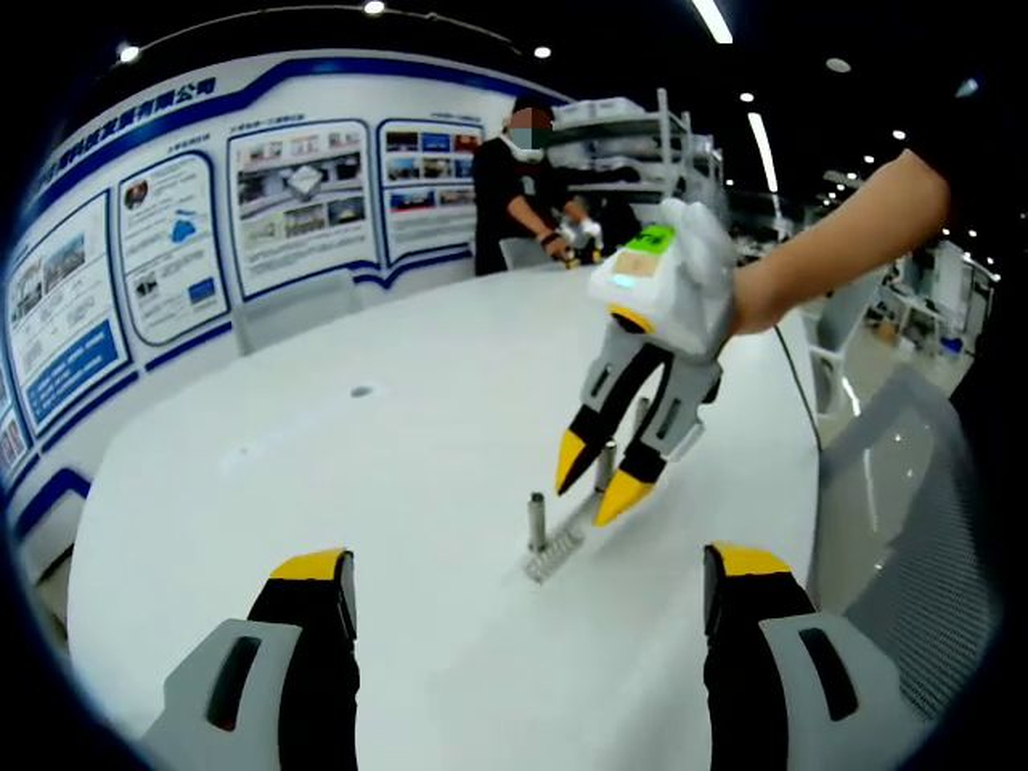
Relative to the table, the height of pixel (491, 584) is 0.000 m.
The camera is 0.228 m above the table.
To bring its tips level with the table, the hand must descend 0.120 m.
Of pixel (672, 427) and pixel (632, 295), pixel (632, 295) is higher.
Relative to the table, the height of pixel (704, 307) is 0.187 m.
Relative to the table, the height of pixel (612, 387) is 0.119 m.
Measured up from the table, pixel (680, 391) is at 0.131 m.
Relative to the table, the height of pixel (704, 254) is 0.215 m.
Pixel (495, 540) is 0.000 m above the table.
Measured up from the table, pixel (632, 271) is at 0.202 m.
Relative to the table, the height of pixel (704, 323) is 0.179 m.
